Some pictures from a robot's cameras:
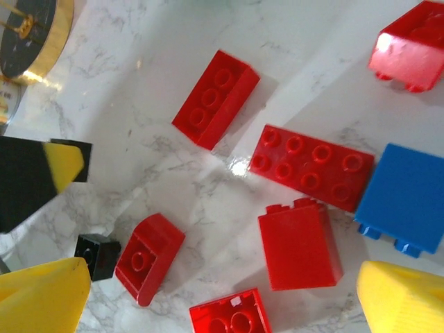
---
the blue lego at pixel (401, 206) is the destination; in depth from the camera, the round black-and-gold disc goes closer
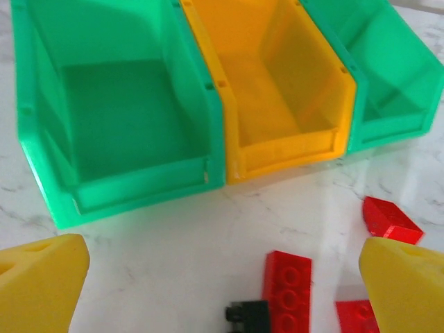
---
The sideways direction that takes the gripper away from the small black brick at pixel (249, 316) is left.
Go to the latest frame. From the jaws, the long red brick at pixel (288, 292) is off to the right as seen in the photo.
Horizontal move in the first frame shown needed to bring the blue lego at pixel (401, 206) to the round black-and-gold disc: left.
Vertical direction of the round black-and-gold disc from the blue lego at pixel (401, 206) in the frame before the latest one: up
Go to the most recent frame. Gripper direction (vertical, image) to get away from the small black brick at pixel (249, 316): up.
